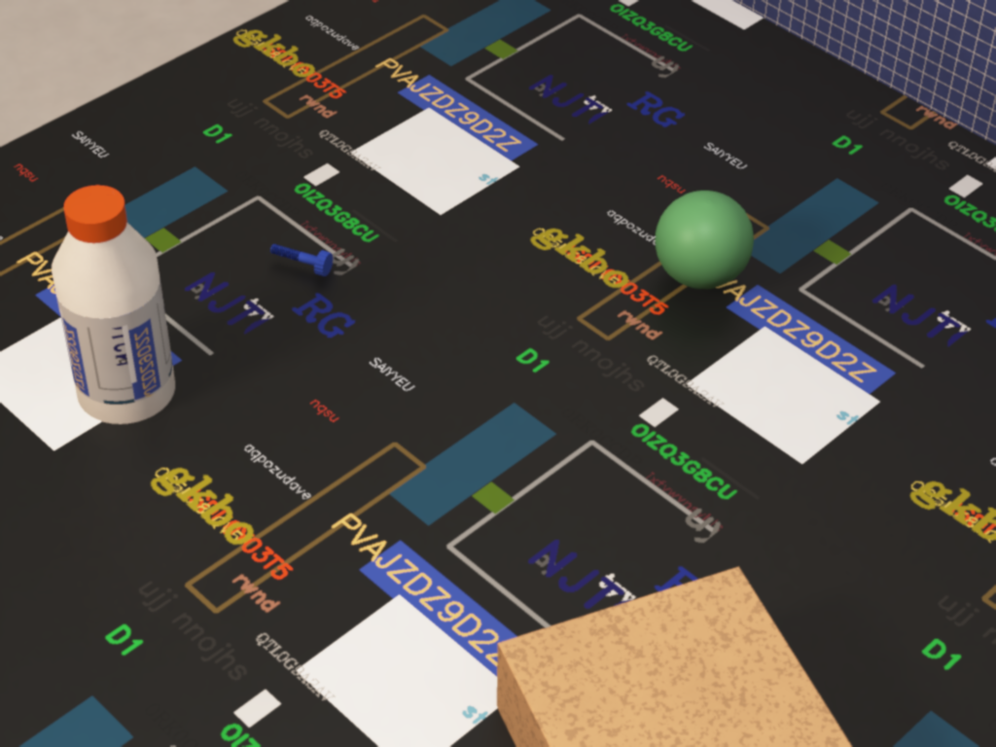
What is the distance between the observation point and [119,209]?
977mm

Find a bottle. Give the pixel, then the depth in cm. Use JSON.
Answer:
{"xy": [112, 310], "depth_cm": 99.6}

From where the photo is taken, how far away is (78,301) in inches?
39.07

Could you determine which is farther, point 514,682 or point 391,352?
point 391,352

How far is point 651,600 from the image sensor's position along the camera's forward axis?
2.981 ft

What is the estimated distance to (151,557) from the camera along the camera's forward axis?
0.988m

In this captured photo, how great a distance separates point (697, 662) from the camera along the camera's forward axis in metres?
0.884

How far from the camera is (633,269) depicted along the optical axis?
3.766ft

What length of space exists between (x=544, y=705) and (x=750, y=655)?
9.9 centimetres

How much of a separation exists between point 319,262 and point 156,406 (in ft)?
0.454

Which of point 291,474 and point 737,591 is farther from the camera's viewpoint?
point 291,474

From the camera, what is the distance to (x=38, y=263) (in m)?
1.145

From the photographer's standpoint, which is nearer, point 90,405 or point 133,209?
point 90,405

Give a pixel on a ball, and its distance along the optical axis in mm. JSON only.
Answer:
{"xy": [704, 239], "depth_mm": 1096}

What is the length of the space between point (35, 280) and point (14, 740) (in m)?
0.322

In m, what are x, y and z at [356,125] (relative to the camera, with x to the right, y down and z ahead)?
(-0.090, -0.158, 1.242)

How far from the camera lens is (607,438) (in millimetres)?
1051

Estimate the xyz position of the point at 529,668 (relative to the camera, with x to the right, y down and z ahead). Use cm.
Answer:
(1.4, 13.4, 88.0)

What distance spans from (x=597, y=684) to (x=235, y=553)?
21.8cm
